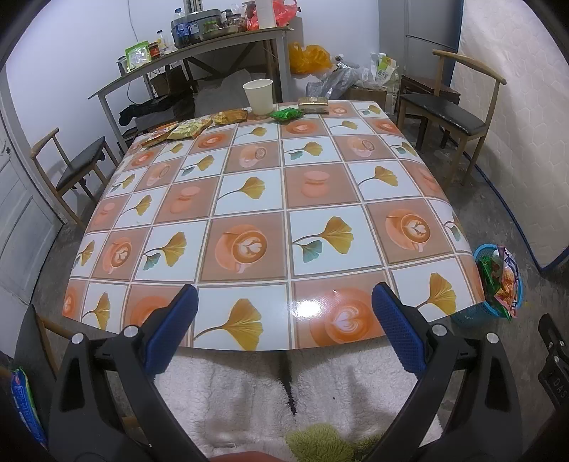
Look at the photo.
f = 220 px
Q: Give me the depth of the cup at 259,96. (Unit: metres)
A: About 0.465 m
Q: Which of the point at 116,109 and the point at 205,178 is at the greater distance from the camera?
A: The point at 116,109
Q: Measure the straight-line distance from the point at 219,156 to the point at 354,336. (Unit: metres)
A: About 0.375 m
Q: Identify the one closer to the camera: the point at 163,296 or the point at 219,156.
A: The point at 163,296
